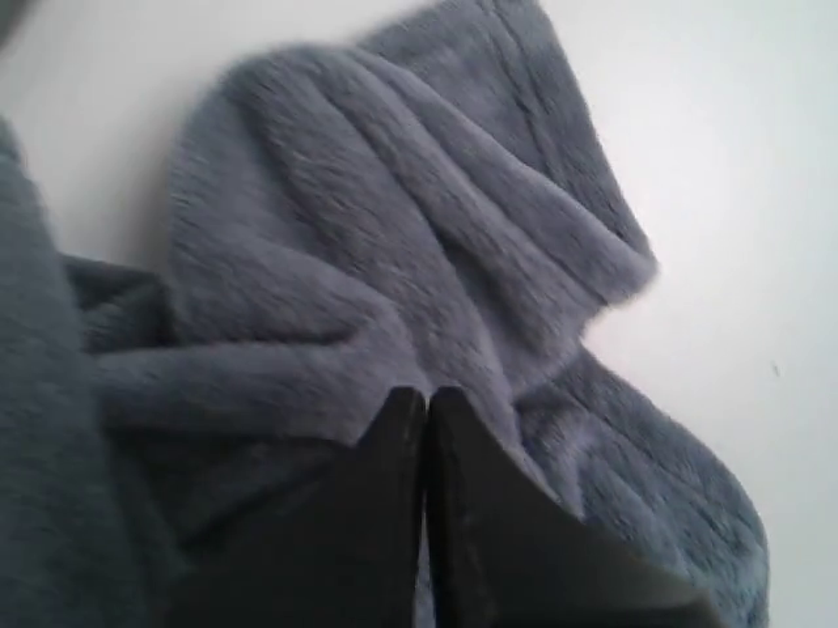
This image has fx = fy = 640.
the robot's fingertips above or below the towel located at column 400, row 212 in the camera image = below
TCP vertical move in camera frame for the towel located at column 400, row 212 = up
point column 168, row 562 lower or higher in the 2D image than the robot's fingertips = lower
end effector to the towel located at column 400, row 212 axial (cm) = 8
